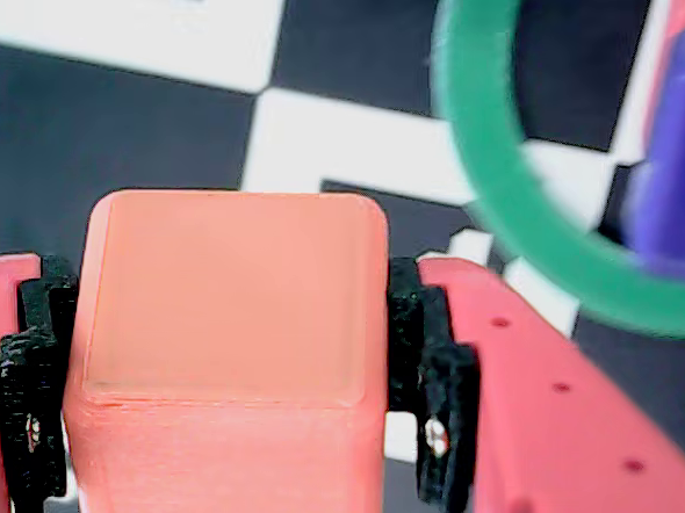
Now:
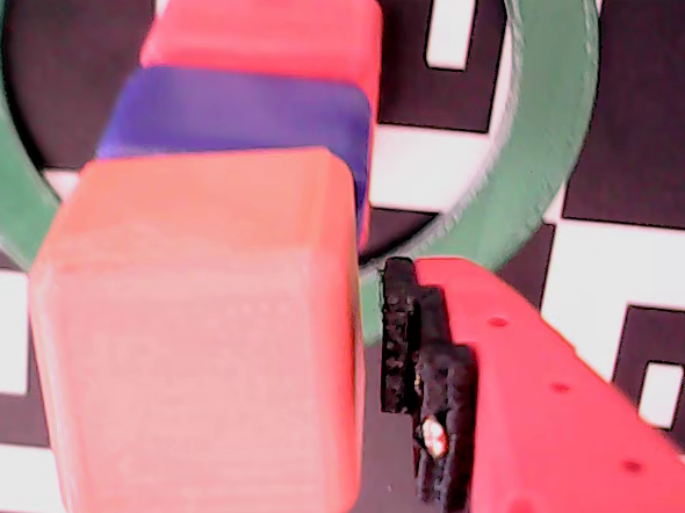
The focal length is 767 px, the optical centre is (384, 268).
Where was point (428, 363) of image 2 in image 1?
on the gripper
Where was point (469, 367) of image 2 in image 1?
on the gripper
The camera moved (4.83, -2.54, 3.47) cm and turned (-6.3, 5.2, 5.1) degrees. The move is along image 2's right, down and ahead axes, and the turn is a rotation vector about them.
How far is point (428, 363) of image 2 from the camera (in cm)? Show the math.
Same point in image 1: it moves with the camera, so can't triangulate
Depth by eye: about 9.8 cm
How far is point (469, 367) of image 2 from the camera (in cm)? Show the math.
Same point in image 1: it moves with the camera, so can't triangulate
Depth by eye: about 9.7 cm
